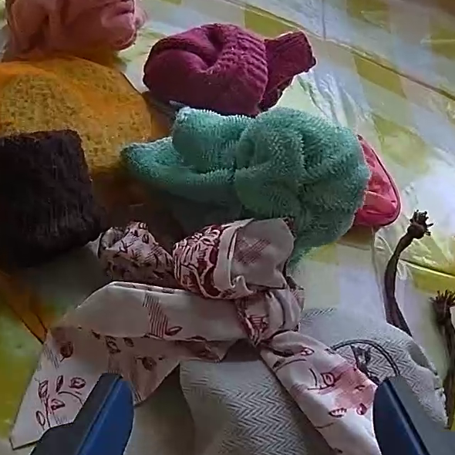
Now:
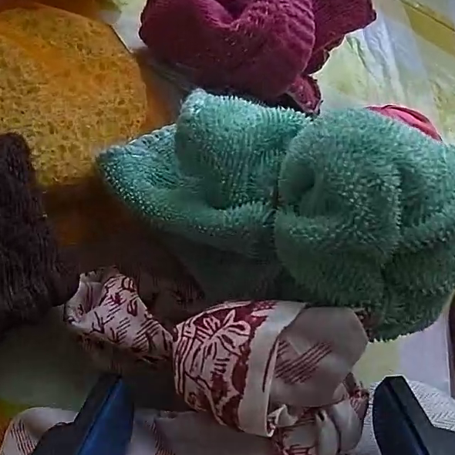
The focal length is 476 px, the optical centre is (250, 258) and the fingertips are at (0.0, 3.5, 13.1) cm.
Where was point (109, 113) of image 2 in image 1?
[126, 130]
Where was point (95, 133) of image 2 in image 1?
[117, 142]
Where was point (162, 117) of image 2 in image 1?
[161, 134]
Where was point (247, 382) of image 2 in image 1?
[218, 258]
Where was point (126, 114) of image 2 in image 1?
[138, 131]
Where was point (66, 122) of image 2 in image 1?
[98, 133]
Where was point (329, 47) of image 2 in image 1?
[281, 87]
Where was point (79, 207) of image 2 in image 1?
[107, 187]
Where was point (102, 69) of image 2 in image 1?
[119, 102]
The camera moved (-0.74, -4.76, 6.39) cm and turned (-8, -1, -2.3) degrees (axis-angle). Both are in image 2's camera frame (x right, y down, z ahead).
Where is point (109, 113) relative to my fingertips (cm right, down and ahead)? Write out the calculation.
Match in image 1: (126, 130)
Lens distortion: large, but it mostly cancels out here
Corrected for the turn = (126, 130) rotated by (8, 1, 2.3) degrees = (136, 51)
Disparity in y = 51 - 113 = -62 px
Pixels from centre = 51 - 258 = -207 px
Depth = (focal length · move down - pixels from centre · move ahead) / disparity = (476 · (-4.76) - (-207) · 6.39) / (-62) = (-2265.76 - (-1322.73)) / (-62) = -943.03 / (-62) = 15.2 cm
Right of the camera ≈ -4.8 cm
Down from the camera ≈ -5.0 cm
From the fingertips = (right, down, depth) - fingertips = (-4.8, -5.0, 15.2) - (0.0, 3.5, 13.1) = (-4.8, -8.5, 2.1) cm
Between the fingers? no
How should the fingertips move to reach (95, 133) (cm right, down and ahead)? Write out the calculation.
Match in image 1: (117, 142)
Lens distortion: large, but it mostly cancels out here
Corrected for the turn = (117, 142) rotated by (8, 1, 2.3) degrees = (126, 64)
Disparity in y = 64 - 133 = -69 px
Pixels from centre = 64 - 258 = -194 px
Depth = (focal length · move down - pixels from centre · move ahead) / disparity = (476 · (-4.76) - (-194) · 6.39) / (-69) = (-2265.76 - (-1239.66)) / (-69) = -1026.1 / (-69) = 14.9 cm
Right of the camera ≈ -5.2 cm
Down from the camera ≈ -4.2 cm
From the fingertips = (right, down, depth) - fingertips = (-5.2, -4.2, 14.9) - (0.0, 3.5, 13.1) = (-5.2, -7.7, 1.8) cm
Between the fingers? no
